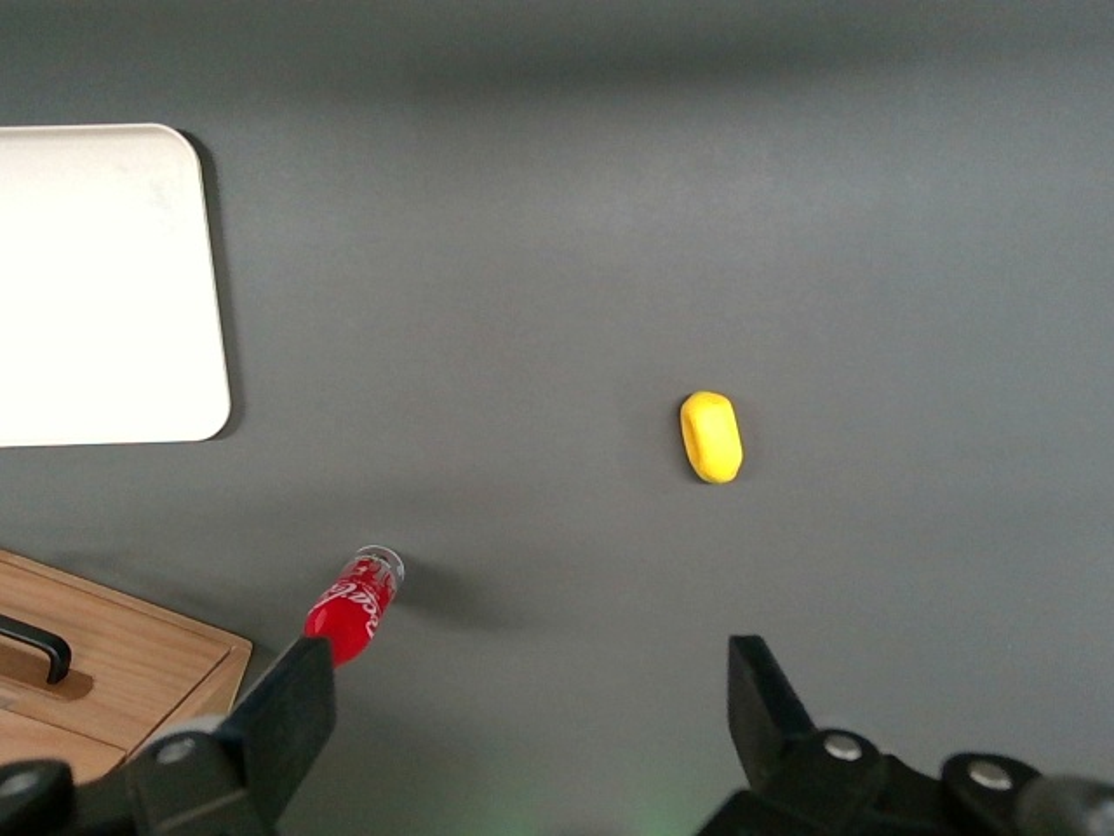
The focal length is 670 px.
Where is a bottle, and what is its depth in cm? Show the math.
Pixel: (345, 613)
Endpoints: (334, 585), (379, 621)
Size in pixels = √((379 - 334)² + (621 - 585)²) = 58 px
Actual size ≈ 4.7 cm
Distance = focal length × actual size / size in pixels = 670 × 4.7 / 58 = 54.3 cm
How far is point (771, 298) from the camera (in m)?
0.59
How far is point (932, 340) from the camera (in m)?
0.60
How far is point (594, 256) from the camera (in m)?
0.58
